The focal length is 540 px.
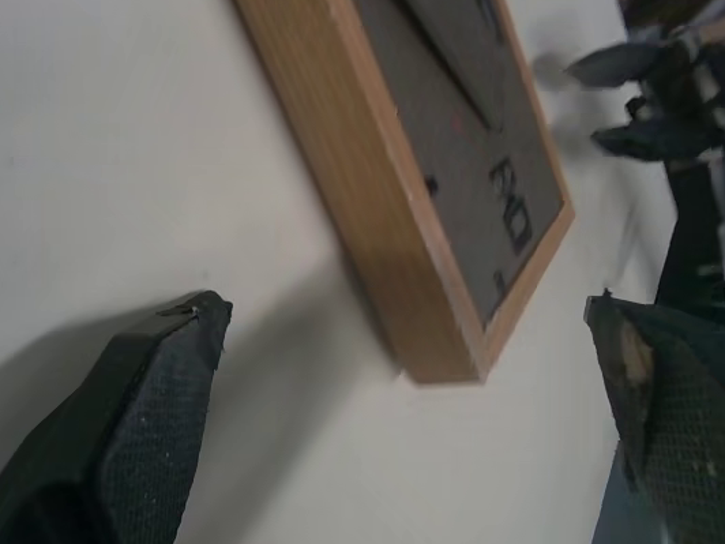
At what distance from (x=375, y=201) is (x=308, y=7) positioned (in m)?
0.044

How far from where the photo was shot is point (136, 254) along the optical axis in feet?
0.310

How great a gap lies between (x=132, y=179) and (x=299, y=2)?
0.172 feet

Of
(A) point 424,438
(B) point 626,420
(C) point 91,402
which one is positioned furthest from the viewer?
(A) point 424,438

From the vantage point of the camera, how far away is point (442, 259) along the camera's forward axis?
13.0 centimetres

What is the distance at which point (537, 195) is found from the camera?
19.9 centimetres

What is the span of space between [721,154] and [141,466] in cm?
33.7

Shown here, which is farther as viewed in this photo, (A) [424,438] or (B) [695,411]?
(A) [424,438]

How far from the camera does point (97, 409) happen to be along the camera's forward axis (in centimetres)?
6.4

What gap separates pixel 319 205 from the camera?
135 millimetres

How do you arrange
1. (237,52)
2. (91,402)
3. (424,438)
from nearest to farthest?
(91,402) < (237,52) < (424,438)

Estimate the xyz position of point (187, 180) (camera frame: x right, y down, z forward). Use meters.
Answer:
(-0.034, -0.018, 0.105)

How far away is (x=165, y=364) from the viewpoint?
0.075 meters

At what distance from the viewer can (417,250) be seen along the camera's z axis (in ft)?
0.418

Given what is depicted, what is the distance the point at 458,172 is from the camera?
0.482 ft

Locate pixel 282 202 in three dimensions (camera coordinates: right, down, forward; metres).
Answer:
(-0.019, -0.016, 0.125)

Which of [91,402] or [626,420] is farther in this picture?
[626,420]

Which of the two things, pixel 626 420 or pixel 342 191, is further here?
pixel 342 191

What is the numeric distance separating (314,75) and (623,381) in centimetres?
8.8

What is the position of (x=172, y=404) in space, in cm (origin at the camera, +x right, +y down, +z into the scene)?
(-2.7, 1.9, 7.7)

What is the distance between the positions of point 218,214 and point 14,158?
0.124 feet

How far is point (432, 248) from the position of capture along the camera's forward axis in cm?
12.8

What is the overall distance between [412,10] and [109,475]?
0.128 metres
